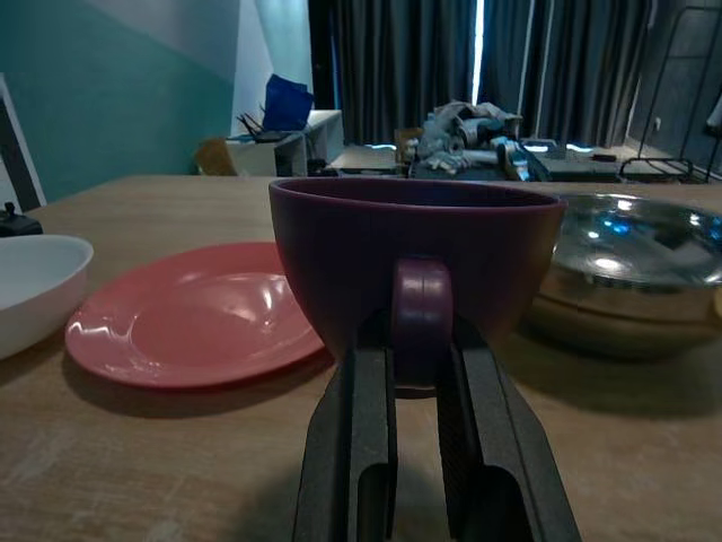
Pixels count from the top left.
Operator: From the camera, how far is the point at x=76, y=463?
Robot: 199 millimetres
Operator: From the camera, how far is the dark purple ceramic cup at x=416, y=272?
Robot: 97 millimetres
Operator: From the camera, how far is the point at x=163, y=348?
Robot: 274 millimetres
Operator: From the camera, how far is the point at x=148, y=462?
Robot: 198 millimetres
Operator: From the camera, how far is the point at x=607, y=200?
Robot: 340 millimetres
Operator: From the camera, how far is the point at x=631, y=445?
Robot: 206 millimetres
